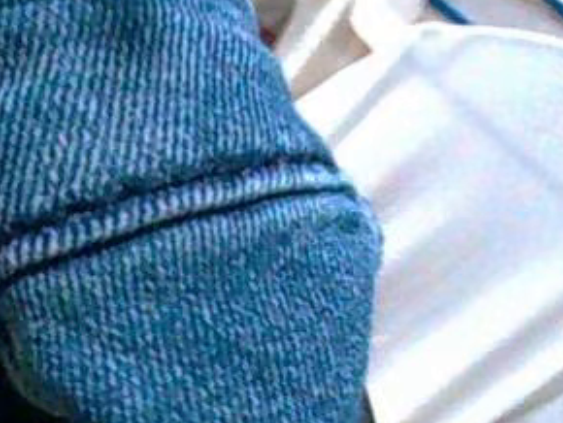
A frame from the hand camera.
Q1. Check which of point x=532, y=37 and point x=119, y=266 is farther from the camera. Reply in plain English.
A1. Comparing point x=119, y=266 and point x=532, y=37, the more distant object is point x=532, y=37.

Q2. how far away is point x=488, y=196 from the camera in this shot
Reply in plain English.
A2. Point x=488, y=196 lies at roughly 61.4 centimetres from the camera.

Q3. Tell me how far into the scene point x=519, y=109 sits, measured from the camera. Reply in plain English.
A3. From the lens, point x=519, y=109 is about 58.9 centimetres away.

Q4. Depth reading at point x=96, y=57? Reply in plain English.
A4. From the lens, point x=96, y=57 is about 6.9 centimetres away.

